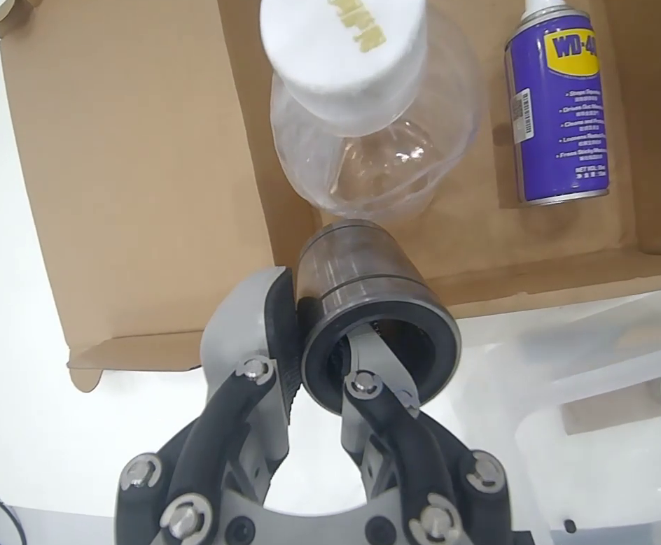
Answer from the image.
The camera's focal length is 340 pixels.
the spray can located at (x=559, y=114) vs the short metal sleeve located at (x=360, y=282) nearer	the short metal sleeve
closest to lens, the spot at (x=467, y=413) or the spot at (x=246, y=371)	the spot at (x=246, y=371)
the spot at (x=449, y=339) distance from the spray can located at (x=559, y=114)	0.14 m
